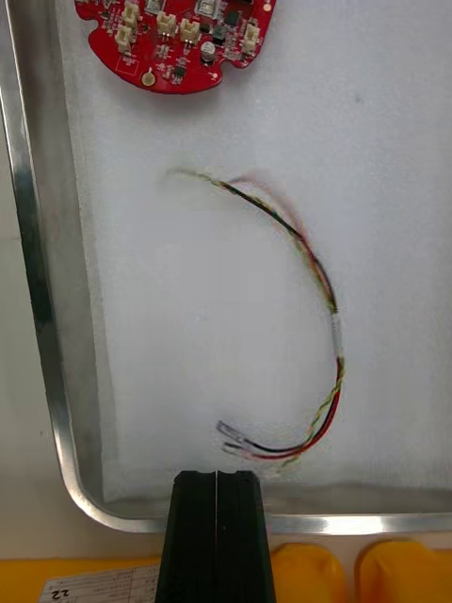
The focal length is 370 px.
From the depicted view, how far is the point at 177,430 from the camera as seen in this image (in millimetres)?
218

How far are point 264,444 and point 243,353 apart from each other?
0.06 meters

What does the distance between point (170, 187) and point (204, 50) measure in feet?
0.21

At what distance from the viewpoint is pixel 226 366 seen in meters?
0.21

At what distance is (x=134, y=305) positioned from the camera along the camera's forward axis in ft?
0.68

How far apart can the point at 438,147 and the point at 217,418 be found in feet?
0.60

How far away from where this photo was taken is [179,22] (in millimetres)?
168

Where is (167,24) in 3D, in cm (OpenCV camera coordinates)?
(-2.3, -12.6, 16.7)

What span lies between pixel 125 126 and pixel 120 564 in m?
0.27

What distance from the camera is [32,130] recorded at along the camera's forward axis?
0.18 metres

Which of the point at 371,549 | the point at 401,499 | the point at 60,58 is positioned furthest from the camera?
the point at 371,549

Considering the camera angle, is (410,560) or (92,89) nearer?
(92,89)

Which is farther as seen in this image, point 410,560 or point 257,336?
point 410,560

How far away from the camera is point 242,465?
0.726ft

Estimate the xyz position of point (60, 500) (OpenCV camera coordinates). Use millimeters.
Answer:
(-104, 133, 244)

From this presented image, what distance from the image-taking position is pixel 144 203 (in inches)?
7.75

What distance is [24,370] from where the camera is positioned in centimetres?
22.7

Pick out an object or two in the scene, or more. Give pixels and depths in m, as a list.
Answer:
- circuit board [179, 42]: 0.170 m
- metal tray [39, 310]: 0.190 m
- white sleeve [337, 330]: 0.203 m
